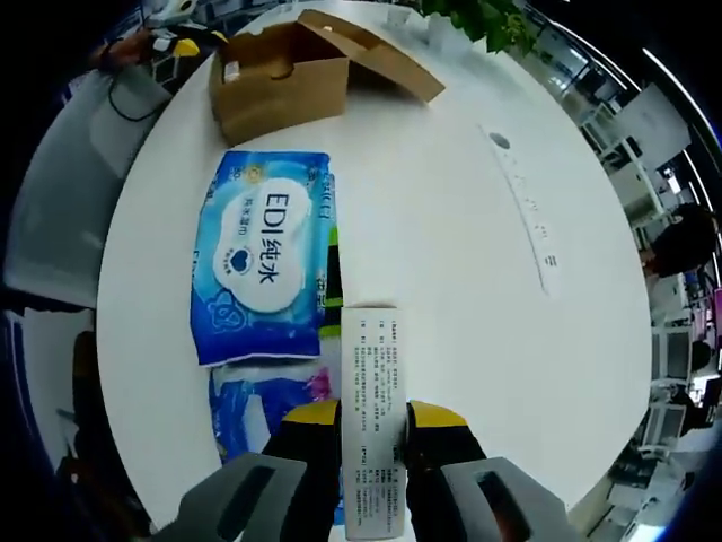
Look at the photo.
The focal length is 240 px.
Distance of the point at column 533, row 184 from the lens? approx. 11.3 inches
Distance of the point at column 392, row 480 from the lens? approx. 3.1 inches
Distance of the point at column 359, row 215 from the lens? approx. 8.6 inches
Distance of the point at column 407, row 94 from the lens? approx. 11.3 inches
Distance of the point at column 373, row 250 from the lens? approx. 8.4 inches
Distance of the point at column 352, row 253 from the lens? approx. 8.3 inches
Along the viewing direction, how far away is the point at column 502, row 228? approx. 9.8 inches
